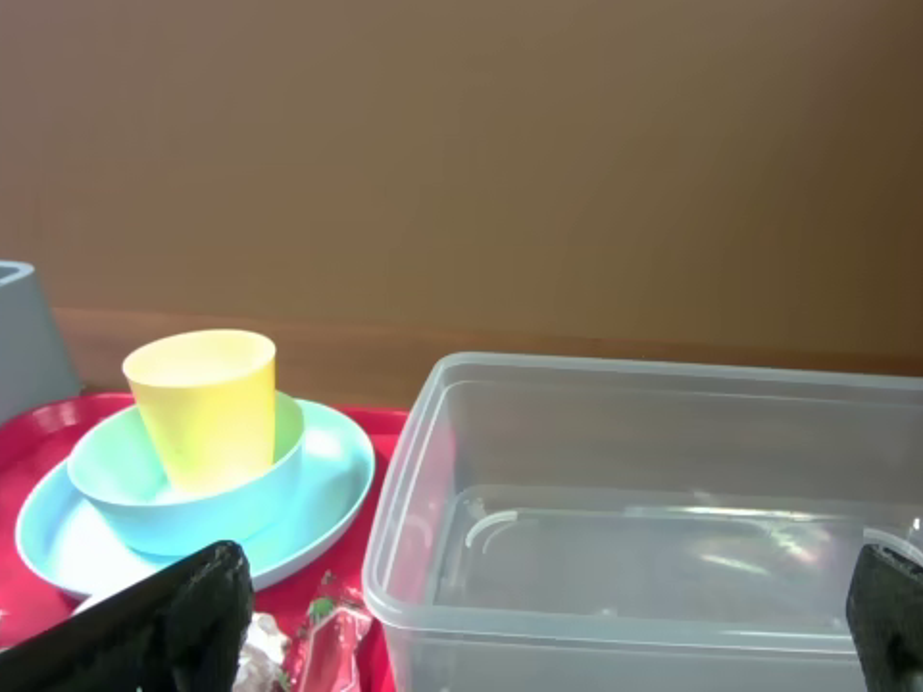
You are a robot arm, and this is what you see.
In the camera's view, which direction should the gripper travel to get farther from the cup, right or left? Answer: Right
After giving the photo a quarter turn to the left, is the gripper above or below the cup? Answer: Above
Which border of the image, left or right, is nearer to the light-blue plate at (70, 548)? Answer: Left
